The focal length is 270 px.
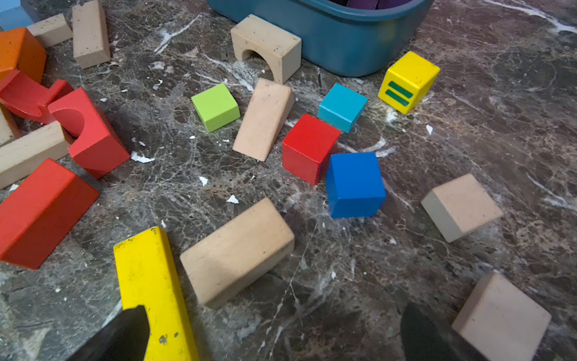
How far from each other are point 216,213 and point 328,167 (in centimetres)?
8.4

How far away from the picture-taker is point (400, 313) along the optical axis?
16.5cm

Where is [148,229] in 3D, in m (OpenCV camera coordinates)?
(-0.090, 0.029, 0.169)

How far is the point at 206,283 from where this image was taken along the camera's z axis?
142 millimetres

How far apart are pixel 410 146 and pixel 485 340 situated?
0.122 meters

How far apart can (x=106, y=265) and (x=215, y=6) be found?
0.825 feet

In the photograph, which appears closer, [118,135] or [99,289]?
[99,289]

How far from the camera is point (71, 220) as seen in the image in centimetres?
18.0

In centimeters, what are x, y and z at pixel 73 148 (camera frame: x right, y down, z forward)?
(-15.2, -2.1, 18.0)

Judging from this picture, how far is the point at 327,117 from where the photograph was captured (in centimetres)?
22.2

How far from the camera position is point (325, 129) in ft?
0.612

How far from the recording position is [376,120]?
0.229 m

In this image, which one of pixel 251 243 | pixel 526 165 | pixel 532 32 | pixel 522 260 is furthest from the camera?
pixel 532 32

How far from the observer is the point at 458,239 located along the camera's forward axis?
0.608 ft

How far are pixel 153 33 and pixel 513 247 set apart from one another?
35.8 centimetres

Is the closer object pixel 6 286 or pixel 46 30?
pixel 6 286

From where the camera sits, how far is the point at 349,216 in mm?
187

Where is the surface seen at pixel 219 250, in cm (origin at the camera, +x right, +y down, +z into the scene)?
(-3.9, 3.6, 15.0)

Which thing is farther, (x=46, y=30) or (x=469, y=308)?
(x=46, y=30)

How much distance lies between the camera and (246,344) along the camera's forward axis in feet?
0.513

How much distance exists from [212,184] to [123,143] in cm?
8.9

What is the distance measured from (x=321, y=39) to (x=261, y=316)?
0.197 m

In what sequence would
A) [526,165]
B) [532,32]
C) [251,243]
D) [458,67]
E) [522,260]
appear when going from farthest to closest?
[532,32] → [458,67] → [526,165] → [522,260] → [251,243]
